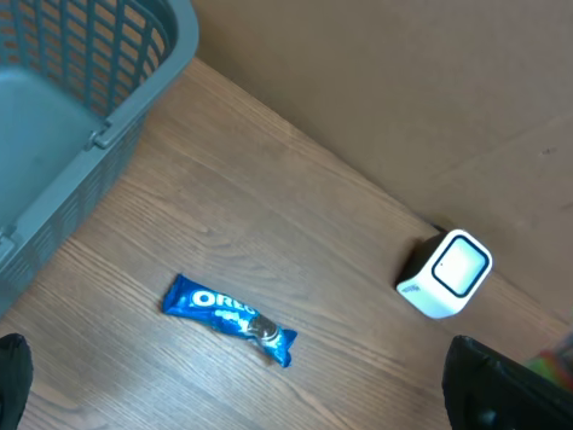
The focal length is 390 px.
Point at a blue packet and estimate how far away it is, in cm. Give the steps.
Pixel: (195, 302)
Endpoints: (168, 291), (289, 346)
Apparent size = √((289 − 168)² + (346 − 291)²) = 133 px
Actual size ≈ 17.8 cm
Distance = focal length × actual size ÷ apparent size = 390 × 17.8 ÷ 133 = 52.2 cm
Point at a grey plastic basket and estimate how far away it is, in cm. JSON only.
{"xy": [4, 89], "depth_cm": 54.8}
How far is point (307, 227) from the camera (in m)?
0.64
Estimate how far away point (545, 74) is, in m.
0.44
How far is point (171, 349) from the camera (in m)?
0.52
